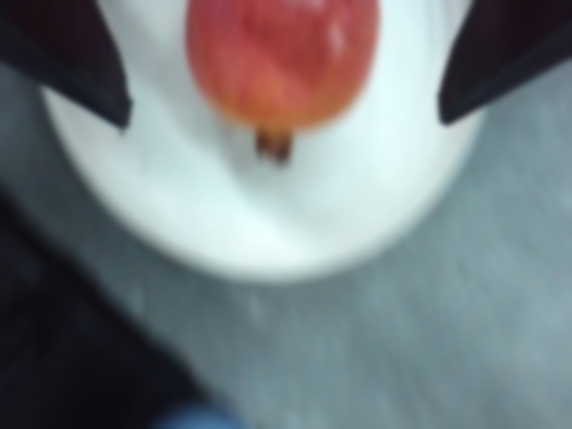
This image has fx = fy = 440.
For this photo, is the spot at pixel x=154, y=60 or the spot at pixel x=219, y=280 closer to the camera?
the spot at pixel x=154, y=60

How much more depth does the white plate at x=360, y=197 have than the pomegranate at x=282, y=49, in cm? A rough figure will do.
8cm

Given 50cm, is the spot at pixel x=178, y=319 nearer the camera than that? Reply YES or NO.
YES

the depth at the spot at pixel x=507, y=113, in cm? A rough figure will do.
24cm

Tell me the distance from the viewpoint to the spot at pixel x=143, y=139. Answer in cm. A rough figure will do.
22cm

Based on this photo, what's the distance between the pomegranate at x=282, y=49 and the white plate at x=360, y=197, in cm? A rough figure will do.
10cm

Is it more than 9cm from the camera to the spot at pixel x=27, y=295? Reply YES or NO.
YES

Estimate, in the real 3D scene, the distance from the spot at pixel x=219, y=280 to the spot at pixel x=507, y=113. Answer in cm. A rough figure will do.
18cm

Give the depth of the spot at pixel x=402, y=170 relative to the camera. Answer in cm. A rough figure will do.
23cm

